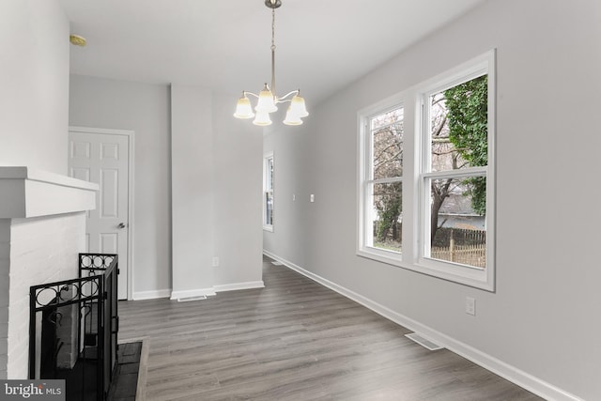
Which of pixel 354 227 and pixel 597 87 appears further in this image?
pixel 354 227

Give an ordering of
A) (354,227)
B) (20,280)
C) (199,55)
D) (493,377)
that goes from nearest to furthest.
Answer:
(20,280), (493,377), (199,55), (354,227)

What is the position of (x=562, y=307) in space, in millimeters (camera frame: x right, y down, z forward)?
(1551, 633, 2045)

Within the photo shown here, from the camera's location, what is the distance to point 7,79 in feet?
5.32

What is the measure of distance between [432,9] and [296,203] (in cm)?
380

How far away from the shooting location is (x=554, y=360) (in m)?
2.09

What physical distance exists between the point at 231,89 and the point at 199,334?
3.00m

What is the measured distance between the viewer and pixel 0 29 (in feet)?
5.01

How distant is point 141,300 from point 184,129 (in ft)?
7.10

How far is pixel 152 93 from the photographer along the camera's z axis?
4.33 m

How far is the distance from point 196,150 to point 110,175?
3.42ft

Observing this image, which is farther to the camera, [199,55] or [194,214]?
[194,214]

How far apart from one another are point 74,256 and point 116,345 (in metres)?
0.75

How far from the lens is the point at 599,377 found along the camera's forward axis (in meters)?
1.88

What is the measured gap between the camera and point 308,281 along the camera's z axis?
518 centimetres

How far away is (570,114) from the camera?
202 centimetres

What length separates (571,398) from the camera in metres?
1.99

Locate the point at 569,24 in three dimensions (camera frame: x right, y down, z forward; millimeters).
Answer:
(1576, -1029, 2027)

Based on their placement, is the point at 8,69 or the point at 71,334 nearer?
the point at 8,69

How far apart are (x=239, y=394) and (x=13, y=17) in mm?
2375

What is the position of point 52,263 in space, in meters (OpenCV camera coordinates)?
(-1.41, 0.36, 1.97)

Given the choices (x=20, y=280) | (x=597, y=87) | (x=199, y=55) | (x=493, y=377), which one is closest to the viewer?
(x=20, y=280)

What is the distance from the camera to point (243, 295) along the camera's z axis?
443 cm
